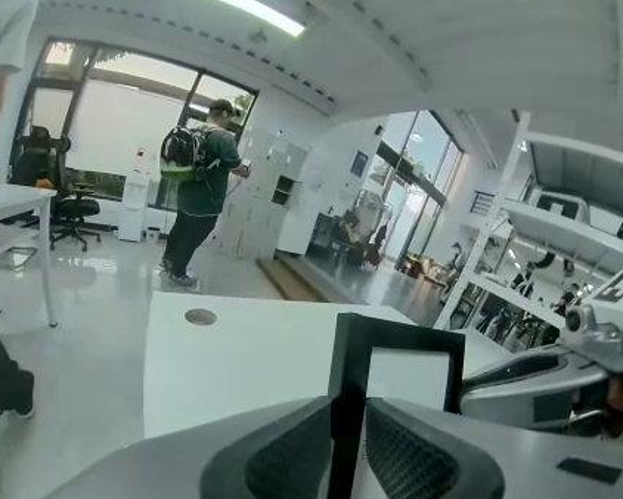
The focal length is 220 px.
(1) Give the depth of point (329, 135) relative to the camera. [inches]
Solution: 156.9 inches.
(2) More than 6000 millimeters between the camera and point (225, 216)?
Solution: No.
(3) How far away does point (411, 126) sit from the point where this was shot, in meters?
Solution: 4.961 meters.
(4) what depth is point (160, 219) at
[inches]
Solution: 121.8 inches.
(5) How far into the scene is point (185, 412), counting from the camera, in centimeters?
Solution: 19.9 centimeters.
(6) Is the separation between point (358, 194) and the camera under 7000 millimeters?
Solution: Yes.
